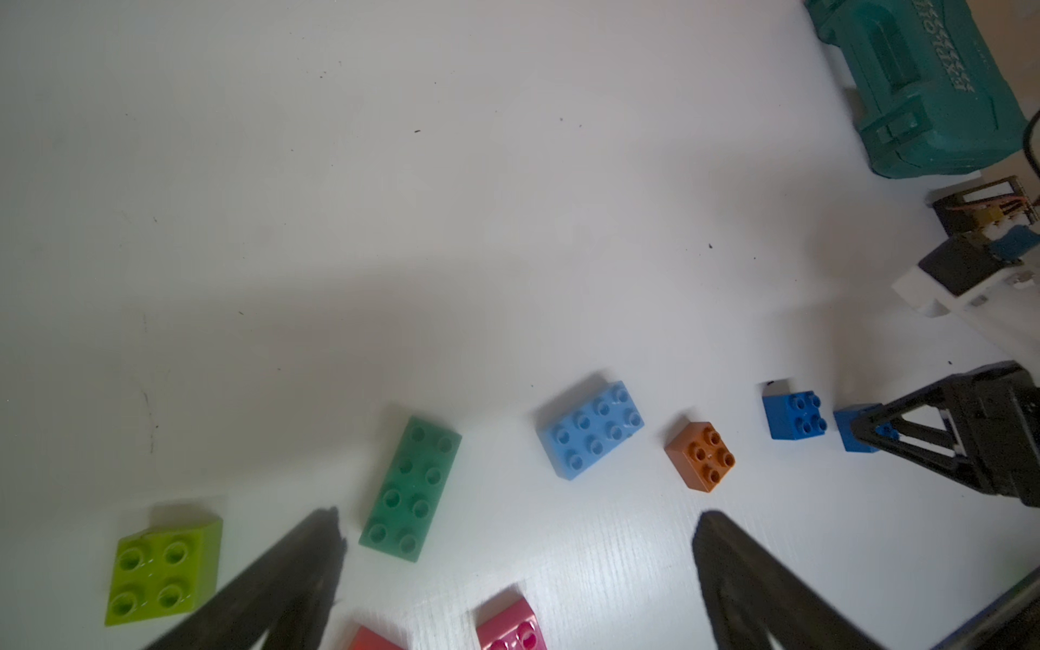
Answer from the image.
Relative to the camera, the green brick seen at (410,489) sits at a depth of 19.2 centimetres.
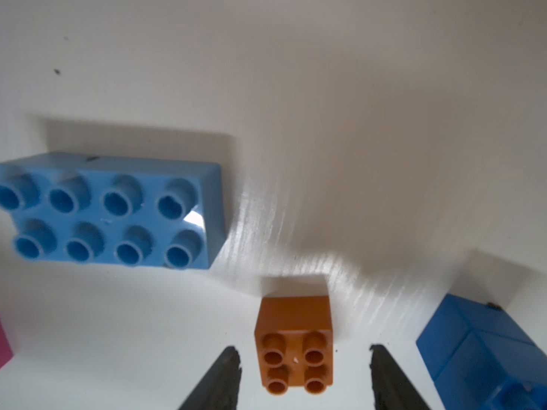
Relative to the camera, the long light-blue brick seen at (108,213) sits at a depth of 8.0 centimetres.
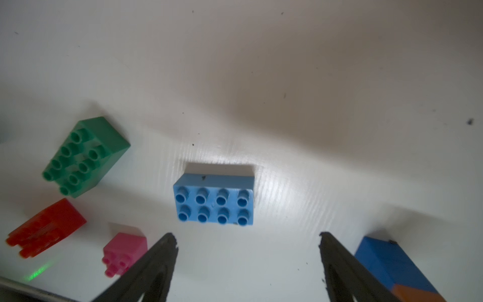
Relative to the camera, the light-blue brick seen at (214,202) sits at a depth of 13.3 centimetres.
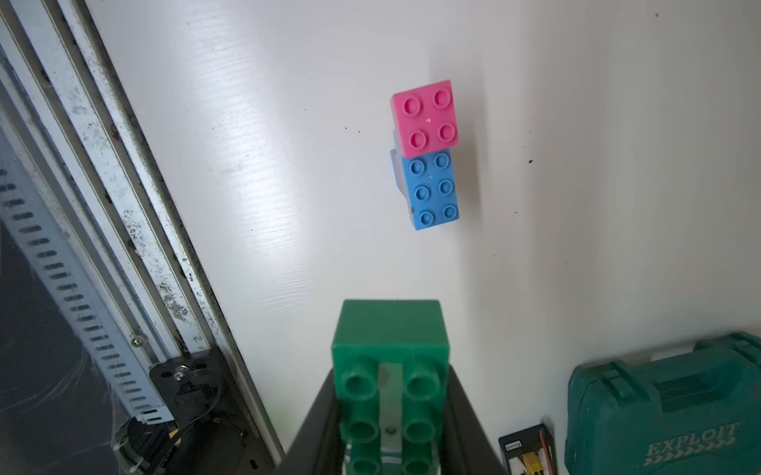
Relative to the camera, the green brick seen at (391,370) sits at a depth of 7.5 centimetres.
